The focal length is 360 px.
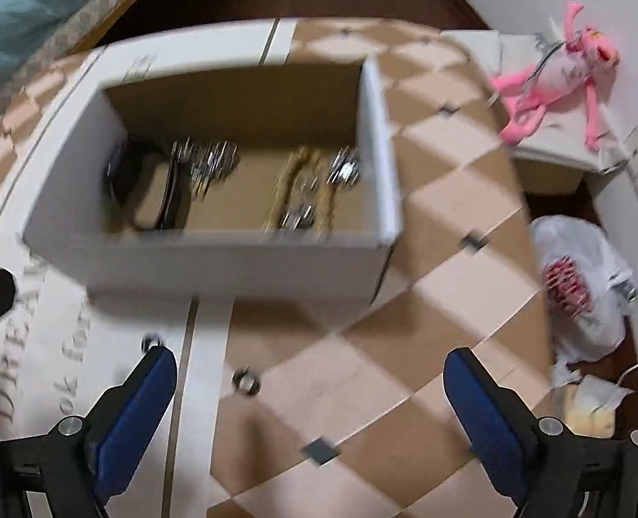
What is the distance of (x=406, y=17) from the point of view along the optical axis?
1.167 m

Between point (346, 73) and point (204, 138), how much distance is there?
109mm

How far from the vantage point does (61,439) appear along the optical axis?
60 millimetres

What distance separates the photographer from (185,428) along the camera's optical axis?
0.160 meters

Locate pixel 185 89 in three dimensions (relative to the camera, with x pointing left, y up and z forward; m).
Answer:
(0.082, 0.105, 0.195)

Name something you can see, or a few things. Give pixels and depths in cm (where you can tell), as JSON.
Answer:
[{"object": "checkered tablecloth", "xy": [429, 299], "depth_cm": 18.8}, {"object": "black band", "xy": [149, 194]}, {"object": "white cardboard box", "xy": [219, 258], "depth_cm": 14.2}, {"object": "white plastic bag", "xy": [580, 287], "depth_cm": 45.6}, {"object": "blue quilt", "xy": [4, 14]}, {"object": "gold chain", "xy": [301, 194]}]

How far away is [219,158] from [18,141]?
0.876ft

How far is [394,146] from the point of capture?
23.8cm

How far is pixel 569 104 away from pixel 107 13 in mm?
1021

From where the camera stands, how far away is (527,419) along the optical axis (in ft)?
0.233

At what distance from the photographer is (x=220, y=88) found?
0.196 meters

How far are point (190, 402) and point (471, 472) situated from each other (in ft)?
0.488

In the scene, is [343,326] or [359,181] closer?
[343,326]

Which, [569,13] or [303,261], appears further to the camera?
[569,13]

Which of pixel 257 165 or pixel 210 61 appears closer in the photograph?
pixel 257 165

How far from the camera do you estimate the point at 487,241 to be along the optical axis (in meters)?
0.203

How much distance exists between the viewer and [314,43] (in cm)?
30.4

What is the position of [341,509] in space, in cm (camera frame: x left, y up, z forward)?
(-1.2, -12.0, 14.1)
